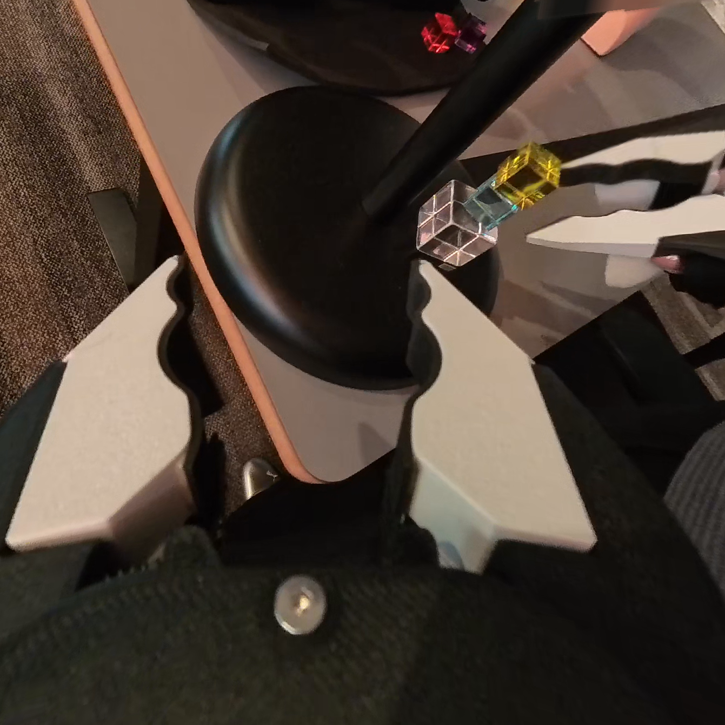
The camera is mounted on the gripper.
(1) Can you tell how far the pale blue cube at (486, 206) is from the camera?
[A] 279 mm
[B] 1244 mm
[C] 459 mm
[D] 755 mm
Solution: A
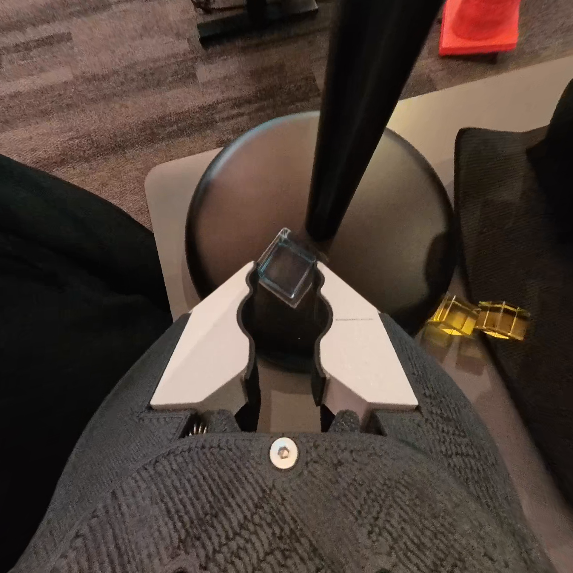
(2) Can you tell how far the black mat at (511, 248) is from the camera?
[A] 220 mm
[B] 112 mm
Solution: A
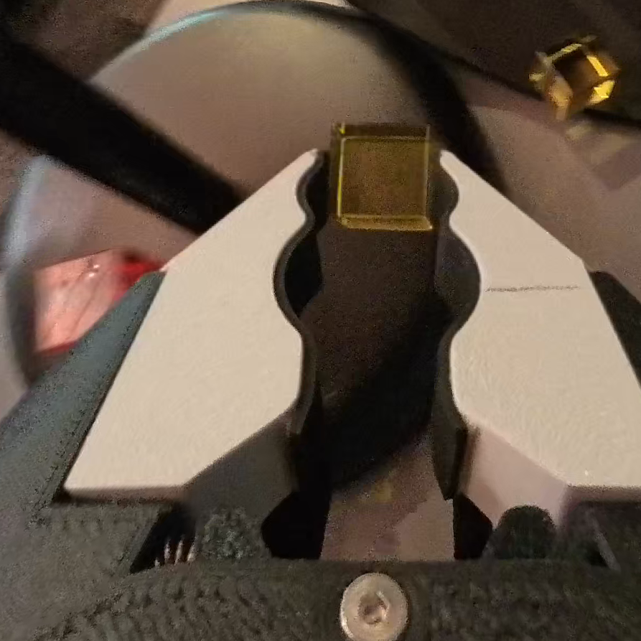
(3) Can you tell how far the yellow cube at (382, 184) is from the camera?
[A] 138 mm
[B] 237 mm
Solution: A
